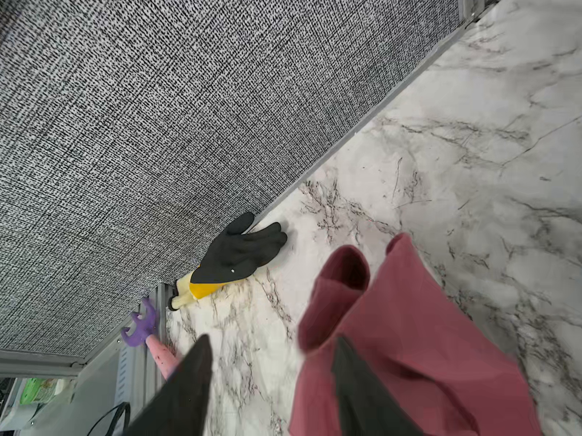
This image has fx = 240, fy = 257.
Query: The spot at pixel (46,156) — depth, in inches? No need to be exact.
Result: Approx. 12 in
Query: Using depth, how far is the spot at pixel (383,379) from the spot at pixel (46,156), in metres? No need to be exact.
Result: Approx. 0.43 m
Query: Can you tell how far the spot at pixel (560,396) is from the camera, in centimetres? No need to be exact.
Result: Approx. 18 cm
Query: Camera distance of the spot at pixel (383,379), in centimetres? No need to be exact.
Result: Approx. 13 cm
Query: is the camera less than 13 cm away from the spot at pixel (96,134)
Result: Nope
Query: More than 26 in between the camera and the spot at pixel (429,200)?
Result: Nope
